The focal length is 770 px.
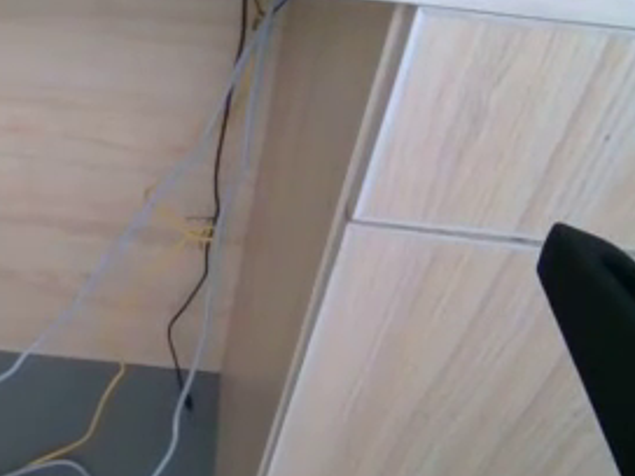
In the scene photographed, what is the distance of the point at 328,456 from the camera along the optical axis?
622 mm

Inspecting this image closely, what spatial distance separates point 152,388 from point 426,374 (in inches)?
32.23

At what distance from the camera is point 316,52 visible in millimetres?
595

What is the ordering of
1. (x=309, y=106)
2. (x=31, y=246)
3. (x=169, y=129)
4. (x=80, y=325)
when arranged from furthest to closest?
(x=80, y=325)
(x=31, y=246)
(x=169, y=129)
(x=309, y=106)

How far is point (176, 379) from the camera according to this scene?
4.235 ft

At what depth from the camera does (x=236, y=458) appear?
845 millimetres

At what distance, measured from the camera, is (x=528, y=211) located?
451mm

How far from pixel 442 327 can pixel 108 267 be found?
0.76 metres

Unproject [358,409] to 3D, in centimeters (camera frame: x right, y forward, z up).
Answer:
(2.8, 57.8, -12.6)

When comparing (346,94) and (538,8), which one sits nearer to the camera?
(538,8)

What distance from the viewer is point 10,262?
1157 millimetres

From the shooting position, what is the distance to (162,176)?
105.3 centimetres

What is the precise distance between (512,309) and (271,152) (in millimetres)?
380

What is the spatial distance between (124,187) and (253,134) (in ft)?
0.69

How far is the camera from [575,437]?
0.60 meters

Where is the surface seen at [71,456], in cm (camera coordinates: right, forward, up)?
(-38.5, 116.9, -34.3)

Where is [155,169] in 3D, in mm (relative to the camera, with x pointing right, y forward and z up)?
(-221, 1047, 93)

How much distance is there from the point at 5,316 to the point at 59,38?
535mm

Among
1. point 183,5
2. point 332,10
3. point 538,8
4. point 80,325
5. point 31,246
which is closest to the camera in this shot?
point 538,8

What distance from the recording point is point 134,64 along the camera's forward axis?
37.03 inches

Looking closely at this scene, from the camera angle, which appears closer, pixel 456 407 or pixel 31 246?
pixel 456 407

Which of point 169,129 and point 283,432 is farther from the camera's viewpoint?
point 169,129

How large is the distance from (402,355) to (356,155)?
0.552ft
